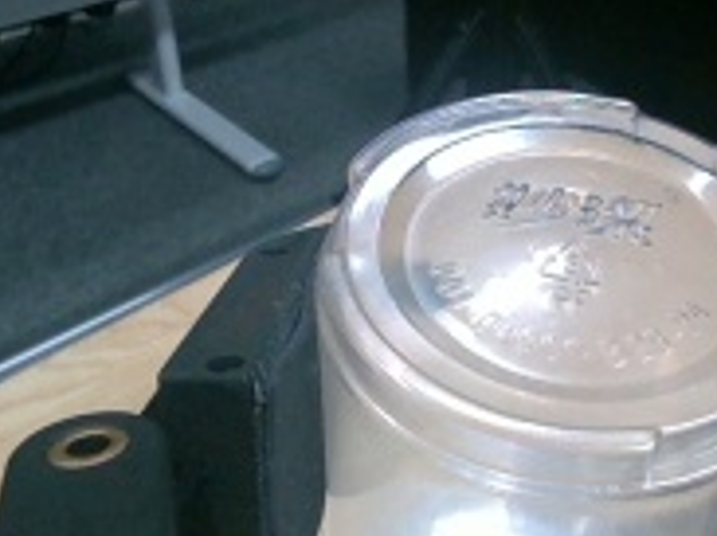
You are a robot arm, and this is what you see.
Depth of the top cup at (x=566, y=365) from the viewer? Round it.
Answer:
0.08 meters
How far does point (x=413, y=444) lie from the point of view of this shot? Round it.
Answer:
0.08 meters
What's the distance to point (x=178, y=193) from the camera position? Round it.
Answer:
1.61 meters
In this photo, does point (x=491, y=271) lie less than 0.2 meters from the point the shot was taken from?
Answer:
yes
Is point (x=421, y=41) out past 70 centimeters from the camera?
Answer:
yes
